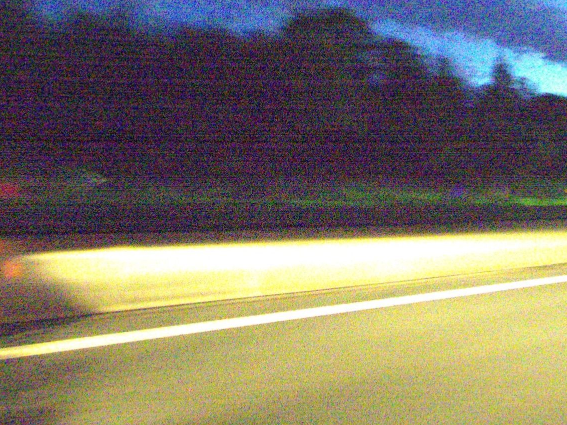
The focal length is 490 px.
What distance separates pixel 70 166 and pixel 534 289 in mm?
25324

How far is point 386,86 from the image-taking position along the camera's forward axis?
4230cm

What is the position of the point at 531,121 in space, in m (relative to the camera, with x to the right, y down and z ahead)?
(24.92, -8.80, 47.55)

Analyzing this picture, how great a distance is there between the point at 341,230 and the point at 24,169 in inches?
911

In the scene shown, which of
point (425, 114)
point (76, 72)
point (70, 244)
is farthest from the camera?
point (425, 114)

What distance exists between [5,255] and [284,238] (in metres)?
3.37

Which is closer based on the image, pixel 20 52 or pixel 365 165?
pixel 20 52

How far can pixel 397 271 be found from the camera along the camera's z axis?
7.79m

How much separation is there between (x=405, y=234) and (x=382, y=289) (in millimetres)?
1294

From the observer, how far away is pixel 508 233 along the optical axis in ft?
30.4

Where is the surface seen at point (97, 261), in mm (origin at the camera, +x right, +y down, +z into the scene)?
(-2153, 545, 5882)

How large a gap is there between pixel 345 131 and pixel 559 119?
110 feet

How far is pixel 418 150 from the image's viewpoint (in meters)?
37.5

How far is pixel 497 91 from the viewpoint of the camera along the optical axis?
54504mm

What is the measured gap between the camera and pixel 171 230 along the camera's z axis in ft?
21.8

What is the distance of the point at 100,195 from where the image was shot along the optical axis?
25966 millimetres

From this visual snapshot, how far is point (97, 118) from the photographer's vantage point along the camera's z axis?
89.2ft

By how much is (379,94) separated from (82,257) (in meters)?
38.3

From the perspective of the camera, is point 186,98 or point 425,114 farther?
point 425,114

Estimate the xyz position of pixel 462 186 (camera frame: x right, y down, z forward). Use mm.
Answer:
(14914, -2066, 40072)

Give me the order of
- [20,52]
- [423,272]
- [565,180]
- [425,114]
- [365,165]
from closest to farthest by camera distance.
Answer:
1. [423,272]
2. [20,52]
3. [365,165]
4. [425,114]
5. [565,180]

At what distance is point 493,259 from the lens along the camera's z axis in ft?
29.0

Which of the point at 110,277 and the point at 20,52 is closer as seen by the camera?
the point at 110,277
